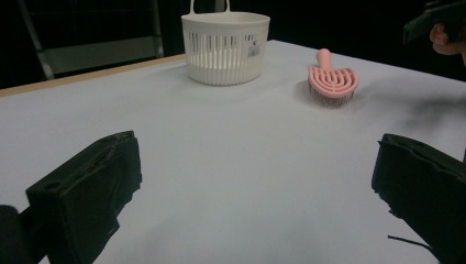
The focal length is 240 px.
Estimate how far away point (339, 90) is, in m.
0.35
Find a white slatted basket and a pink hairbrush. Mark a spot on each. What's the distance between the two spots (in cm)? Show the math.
White slatted basket: pixel (224, 46), depth ≈ 37.1 cm
Pink hairbrush: pixel (332, 83), depth ≈ 36.4 cm
Offset in the image plane ≈ 17.5 cm
Depth offset = 37.1 − 36.4 = 0.7 cm
Straight-line distance = √(offset in the image plane² + depth offset²) = √(17.5² + 0.7²) = 17.5 cm
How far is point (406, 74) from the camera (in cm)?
51.4
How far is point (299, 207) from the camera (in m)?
0.20
